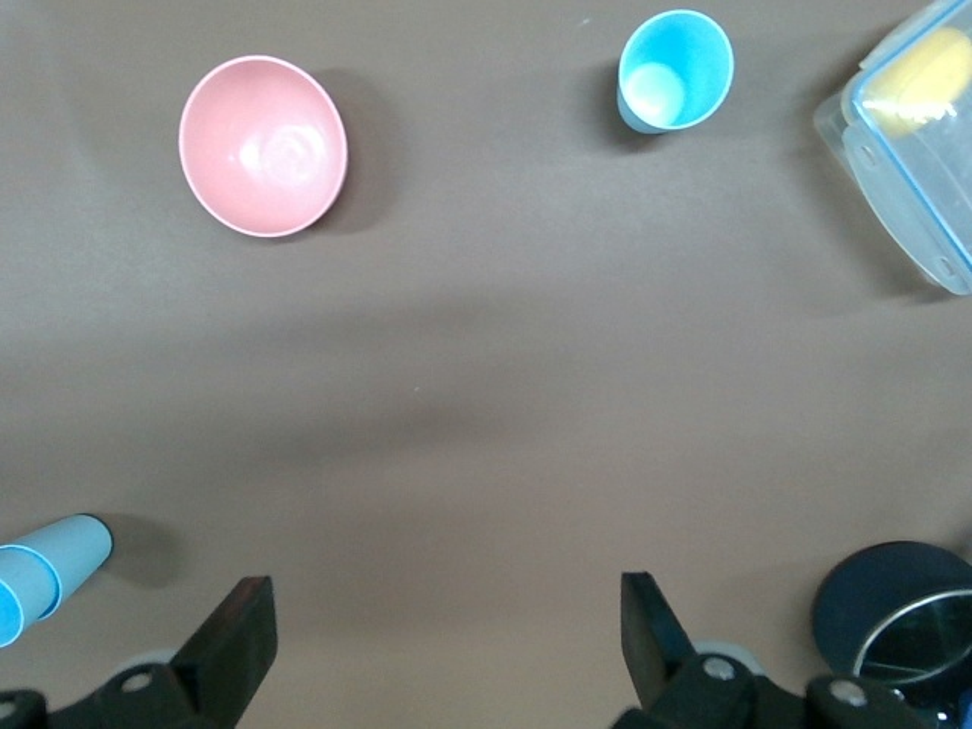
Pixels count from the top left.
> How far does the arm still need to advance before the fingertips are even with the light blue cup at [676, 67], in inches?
12.9 in.
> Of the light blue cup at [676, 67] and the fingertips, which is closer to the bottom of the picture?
The fingertips.
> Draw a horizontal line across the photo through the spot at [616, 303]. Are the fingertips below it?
Yes.
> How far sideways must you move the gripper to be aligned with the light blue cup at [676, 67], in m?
0.162 m to the right.
